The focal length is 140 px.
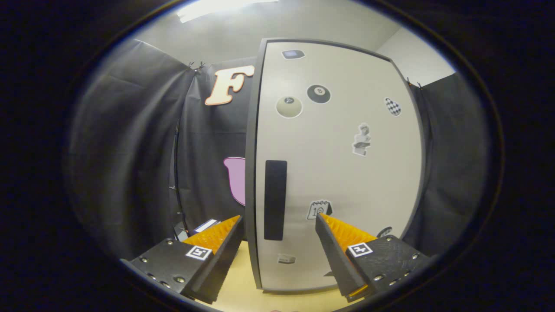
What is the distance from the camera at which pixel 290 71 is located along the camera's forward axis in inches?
8.39

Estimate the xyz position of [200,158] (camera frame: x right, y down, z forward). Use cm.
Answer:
(-43.9, -1.8, 69.0)

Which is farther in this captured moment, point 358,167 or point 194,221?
point 194,221

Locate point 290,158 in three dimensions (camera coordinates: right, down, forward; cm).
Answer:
(1.4, -0.6, 21.2)

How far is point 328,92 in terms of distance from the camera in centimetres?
20.9

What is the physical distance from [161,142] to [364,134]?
0.900 metres

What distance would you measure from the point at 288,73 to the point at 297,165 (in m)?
0.192

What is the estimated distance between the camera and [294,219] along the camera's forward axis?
0.215 m

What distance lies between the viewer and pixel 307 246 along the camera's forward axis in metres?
0.218

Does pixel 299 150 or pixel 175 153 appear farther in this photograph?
pixel 175 153

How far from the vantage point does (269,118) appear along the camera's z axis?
0.699 feet

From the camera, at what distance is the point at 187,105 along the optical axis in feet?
2.263

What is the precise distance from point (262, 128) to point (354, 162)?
0.521ft

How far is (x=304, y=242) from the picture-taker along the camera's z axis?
0.714 feet

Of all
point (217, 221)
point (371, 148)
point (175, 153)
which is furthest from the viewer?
point (175, 153)

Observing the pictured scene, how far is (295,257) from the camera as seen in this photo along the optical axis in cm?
22.3

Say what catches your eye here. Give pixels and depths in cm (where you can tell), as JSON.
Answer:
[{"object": "closed cabinet door", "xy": [338, 173], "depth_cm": 20.9}, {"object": "upright dark handle", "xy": [275, 199], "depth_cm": 21.4}, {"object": "desk", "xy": [243, 282]}]

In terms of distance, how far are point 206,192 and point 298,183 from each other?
666 millimetres
